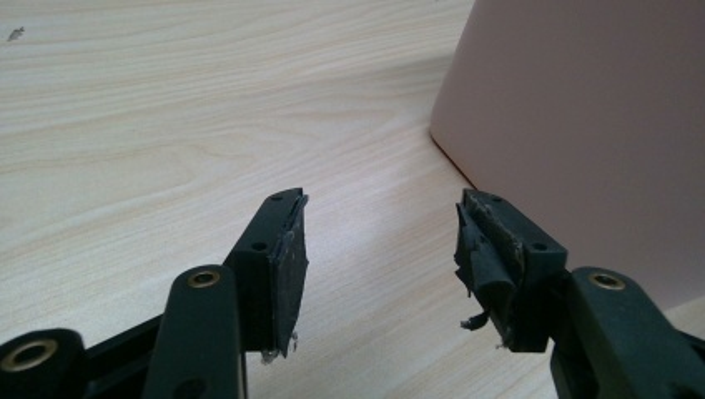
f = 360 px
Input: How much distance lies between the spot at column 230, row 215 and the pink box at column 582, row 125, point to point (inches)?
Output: about 5.9 in
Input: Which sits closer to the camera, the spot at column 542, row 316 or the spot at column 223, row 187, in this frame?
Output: the spot at column 542, row 316
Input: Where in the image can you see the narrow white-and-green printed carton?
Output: I'd need a view that shows the narrow white-and-green printed carton, and this one doesn't.
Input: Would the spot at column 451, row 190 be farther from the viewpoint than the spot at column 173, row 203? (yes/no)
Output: yes
